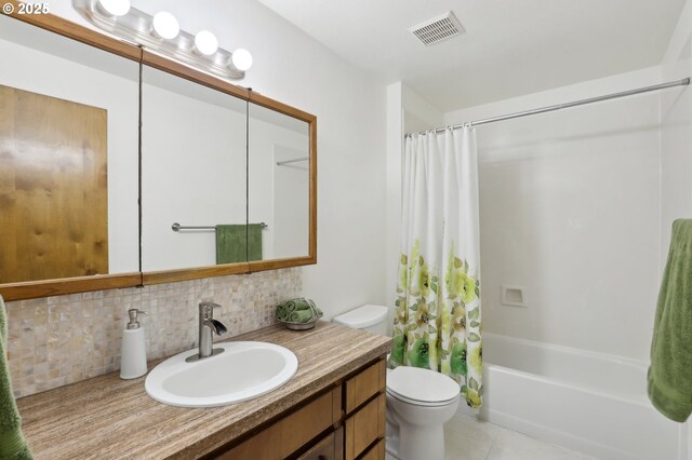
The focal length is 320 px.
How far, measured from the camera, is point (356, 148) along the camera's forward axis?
2266 mm

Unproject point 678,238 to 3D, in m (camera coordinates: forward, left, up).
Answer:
(1.20, -1.24, -0.03)

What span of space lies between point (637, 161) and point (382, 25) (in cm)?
214

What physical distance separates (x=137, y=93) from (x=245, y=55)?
0.53m

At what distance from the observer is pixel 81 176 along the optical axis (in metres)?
1.01

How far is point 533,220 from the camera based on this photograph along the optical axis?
9.15 feet

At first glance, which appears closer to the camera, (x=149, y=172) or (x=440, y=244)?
(x=149, y=172)

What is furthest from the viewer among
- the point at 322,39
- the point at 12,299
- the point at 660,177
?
the point at 660,177

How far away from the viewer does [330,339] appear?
151cm

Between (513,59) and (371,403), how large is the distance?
7.55 feet

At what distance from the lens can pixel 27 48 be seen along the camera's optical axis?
915 mm

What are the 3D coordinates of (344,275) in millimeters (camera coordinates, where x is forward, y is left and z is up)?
(2168, 11, -309)

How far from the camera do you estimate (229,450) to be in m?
0.87

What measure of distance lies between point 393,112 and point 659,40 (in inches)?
65.0

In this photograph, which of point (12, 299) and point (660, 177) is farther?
point (660, 177)

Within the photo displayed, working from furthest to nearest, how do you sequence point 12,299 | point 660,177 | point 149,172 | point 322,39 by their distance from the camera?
point 660,177, point 322,39, point 149,172, point 12,299

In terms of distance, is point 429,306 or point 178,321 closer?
point 178,321

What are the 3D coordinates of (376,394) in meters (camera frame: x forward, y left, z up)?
(1.46, -0.14, -0.75)

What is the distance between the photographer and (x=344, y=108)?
217 centimetres

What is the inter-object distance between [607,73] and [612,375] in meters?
2.26

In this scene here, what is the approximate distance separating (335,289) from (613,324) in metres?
2.16

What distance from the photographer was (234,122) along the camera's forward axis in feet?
4.70

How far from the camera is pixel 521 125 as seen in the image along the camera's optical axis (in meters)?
2.83
